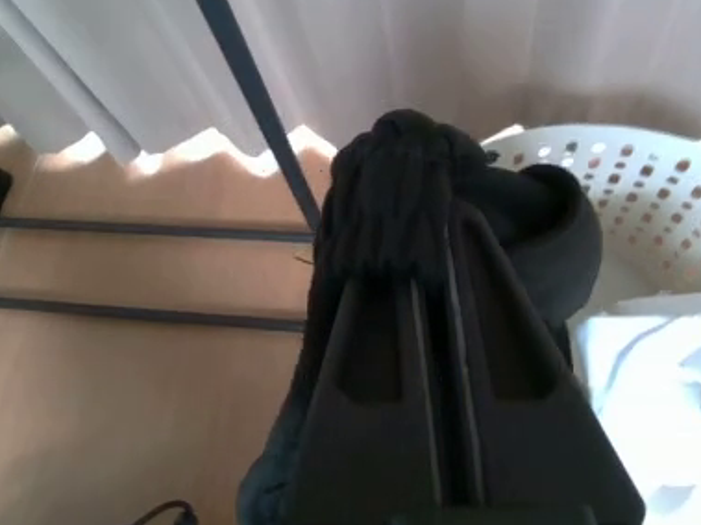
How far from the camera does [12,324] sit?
1.146 m

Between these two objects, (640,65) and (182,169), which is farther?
(182,169)

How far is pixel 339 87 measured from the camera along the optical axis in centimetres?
98.3

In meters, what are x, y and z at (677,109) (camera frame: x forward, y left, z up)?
(0.953, -0.541, 0.252)

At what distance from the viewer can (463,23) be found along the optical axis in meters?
0.830

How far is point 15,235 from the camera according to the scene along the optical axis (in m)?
1.230

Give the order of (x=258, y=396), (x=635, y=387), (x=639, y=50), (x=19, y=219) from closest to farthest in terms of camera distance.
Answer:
(x=635, y=387) → (x=639, y=50) → (x=258, y=396) → (x=19, y=219)

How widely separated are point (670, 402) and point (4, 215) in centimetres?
124.9

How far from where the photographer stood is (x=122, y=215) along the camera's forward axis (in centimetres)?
120.6

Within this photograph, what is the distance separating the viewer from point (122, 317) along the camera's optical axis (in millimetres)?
1105

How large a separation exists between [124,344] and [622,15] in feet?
3.140

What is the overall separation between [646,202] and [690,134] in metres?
0.276

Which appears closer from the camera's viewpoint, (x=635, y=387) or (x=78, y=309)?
(x=635, y=387)

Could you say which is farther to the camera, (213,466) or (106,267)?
(106,267)

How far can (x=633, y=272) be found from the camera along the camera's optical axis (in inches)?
37.11

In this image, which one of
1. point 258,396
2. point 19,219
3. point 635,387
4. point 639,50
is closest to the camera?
point 635,387

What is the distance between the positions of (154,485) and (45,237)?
1.821 feet

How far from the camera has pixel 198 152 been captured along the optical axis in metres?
1.238

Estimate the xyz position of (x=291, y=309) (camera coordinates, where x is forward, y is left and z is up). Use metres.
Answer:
(1.059, 0.102, -0.082)

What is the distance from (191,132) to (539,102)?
667 millimetres

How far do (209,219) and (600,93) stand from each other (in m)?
0.734

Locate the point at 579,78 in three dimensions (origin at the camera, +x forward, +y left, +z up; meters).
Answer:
(0.905, -0.357, 0.286)

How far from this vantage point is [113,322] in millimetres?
1110
